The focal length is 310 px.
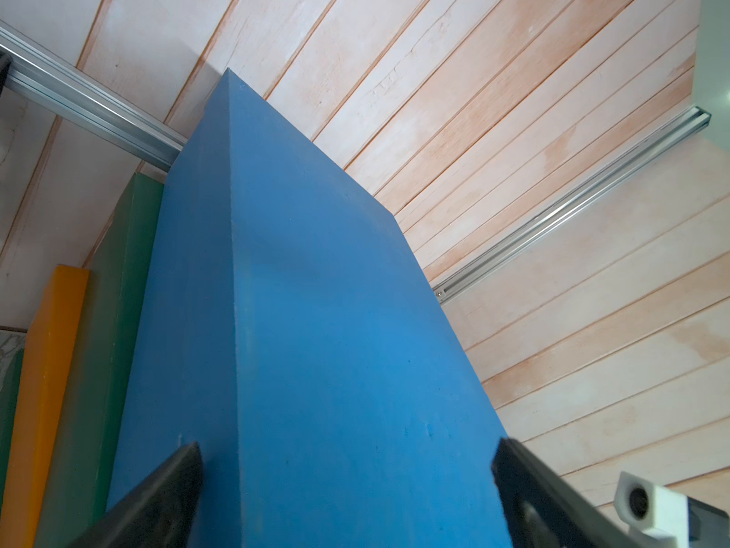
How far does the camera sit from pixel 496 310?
27.72 inches

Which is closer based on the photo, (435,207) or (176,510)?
(176,510)

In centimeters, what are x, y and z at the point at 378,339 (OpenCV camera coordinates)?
(0.7, 3.6, 17.8)

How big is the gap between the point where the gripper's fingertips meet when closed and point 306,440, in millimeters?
15

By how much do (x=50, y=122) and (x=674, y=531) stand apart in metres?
0.584

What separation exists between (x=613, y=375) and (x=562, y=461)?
0.173 meters

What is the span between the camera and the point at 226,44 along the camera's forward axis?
11.46 inches

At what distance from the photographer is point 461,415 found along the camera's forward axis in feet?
0.653

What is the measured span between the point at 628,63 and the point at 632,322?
0.391m

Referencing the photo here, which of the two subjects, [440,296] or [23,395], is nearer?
[23,395]

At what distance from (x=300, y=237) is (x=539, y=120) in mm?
484

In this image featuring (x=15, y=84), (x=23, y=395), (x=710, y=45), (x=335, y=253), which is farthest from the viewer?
(x=710, y=45)

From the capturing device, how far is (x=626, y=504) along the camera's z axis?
233 millimetres

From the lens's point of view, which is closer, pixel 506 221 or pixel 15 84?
pixel 15 84

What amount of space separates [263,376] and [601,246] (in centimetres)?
72.4

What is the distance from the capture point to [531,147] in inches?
20.82

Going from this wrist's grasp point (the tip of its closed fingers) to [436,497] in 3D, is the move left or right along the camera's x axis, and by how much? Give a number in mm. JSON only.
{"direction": "right", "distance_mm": 36}

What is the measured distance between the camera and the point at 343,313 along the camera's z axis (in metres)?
0.166

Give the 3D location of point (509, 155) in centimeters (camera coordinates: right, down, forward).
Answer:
(23.9, -18.4, 52.6)

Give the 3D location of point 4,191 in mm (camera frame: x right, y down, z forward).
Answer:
(-379, -82, 304)

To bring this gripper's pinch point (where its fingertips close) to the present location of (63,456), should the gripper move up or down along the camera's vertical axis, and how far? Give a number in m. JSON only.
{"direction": "down", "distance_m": 0.066}

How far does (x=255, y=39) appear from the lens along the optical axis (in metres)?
0.297

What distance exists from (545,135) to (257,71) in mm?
455

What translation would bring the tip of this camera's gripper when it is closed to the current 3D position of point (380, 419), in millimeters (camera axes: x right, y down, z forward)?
(11, 8, 40)

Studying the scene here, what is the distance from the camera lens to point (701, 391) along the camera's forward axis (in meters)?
0.502

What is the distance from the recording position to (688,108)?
573mm

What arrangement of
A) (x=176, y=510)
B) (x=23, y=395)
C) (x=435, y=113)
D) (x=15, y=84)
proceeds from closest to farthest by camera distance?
(x=176, y=510), (x=15, y=84), (x=23, y=395), (x=435, y=113)
